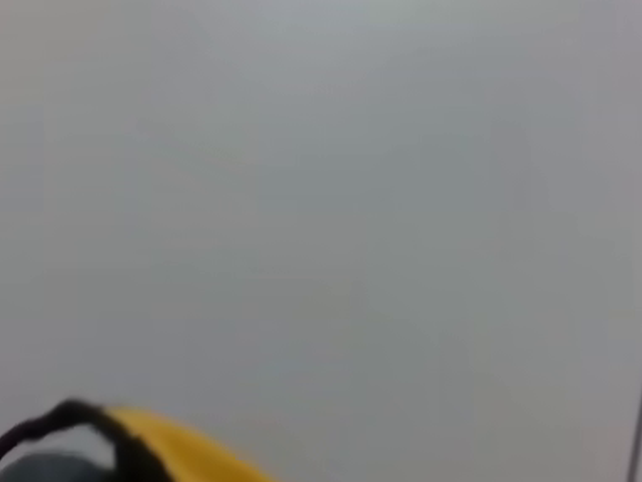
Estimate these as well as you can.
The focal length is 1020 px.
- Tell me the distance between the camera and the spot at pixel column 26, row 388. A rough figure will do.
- ~0.46m
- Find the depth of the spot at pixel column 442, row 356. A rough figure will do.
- ~0.48m
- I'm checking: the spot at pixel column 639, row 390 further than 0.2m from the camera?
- Yes
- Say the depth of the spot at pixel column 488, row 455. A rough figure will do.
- ~0.46m
